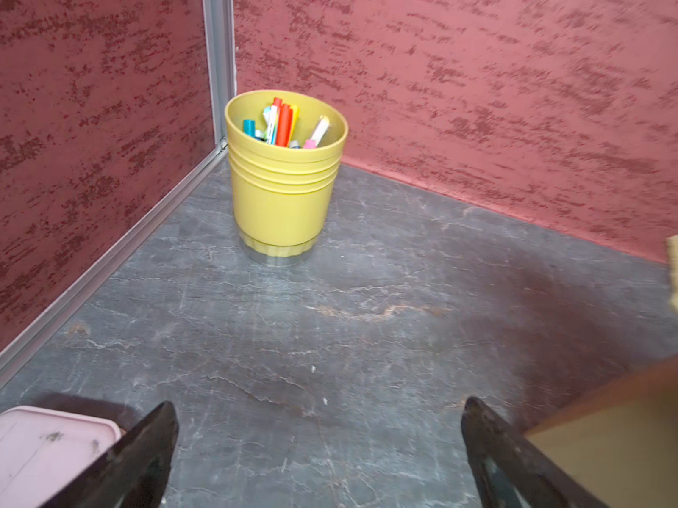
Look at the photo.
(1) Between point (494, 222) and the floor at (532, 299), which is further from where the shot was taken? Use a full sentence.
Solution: Depth comparison of the floor at (532, 299) and point (494, 222): the farther is point (494, 222).
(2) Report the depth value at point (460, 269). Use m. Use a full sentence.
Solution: In this image, the depth of point (460, 269) is roughly 0.423 meters.
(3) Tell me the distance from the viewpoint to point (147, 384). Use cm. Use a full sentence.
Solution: Seen from the camera, point (147, 384) lies at a depth of 23.8 centimeters.
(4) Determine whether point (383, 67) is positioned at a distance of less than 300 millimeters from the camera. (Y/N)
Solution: N.
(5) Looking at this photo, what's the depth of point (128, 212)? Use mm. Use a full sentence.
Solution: From the viewpoint of this photo, point (128, 212) is 383 millimeters away.
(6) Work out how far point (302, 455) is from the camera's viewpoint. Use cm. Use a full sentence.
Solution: The estimated depth of point (302, 455) from the camera is 23.4 centimeters.
